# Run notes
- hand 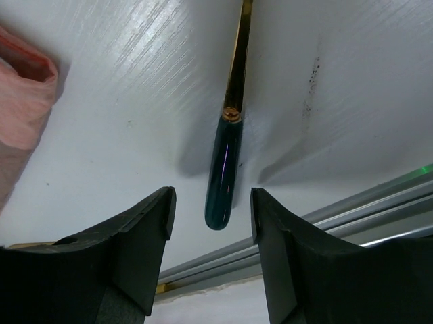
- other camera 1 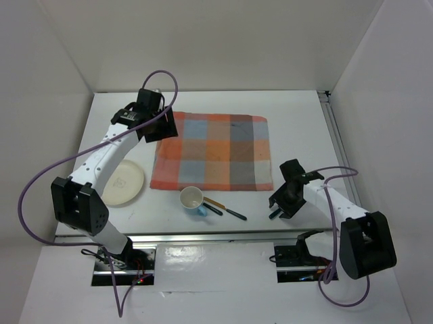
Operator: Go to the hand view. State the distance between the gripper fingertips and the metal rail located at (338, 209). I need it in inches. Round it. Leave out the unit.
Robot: 3
